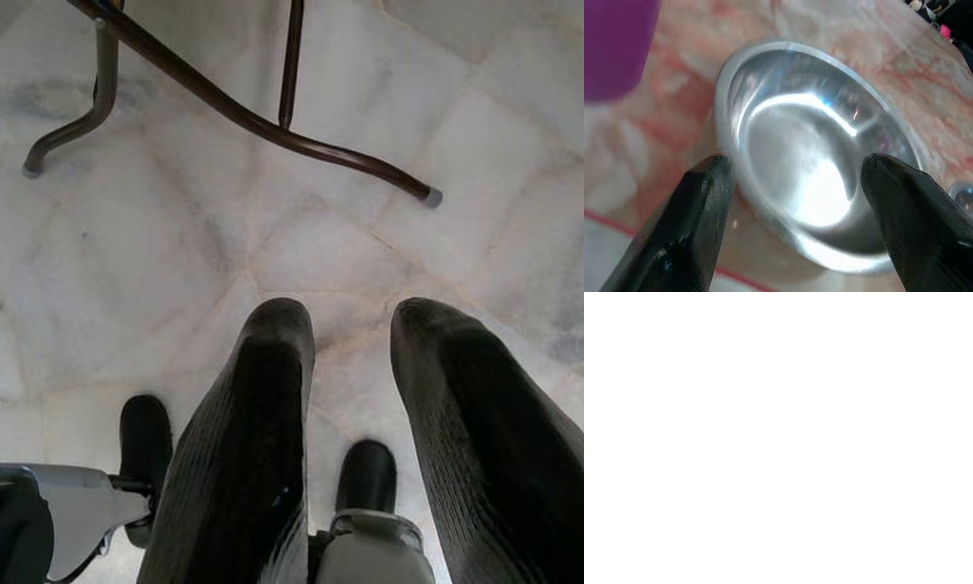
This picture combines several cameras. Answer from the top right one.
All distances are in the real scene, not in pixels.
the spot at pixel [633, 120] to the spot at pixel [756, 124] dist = 7.9 centimetres
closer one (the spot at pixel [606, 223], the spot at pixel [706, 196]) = The spot at pixel [706, 196]
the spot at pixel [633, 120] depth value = 14.8 centimetres
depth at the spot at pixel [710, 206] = 7.2 centimetres
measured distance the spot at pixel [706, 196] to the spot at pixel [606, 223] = 8.1 centimetres
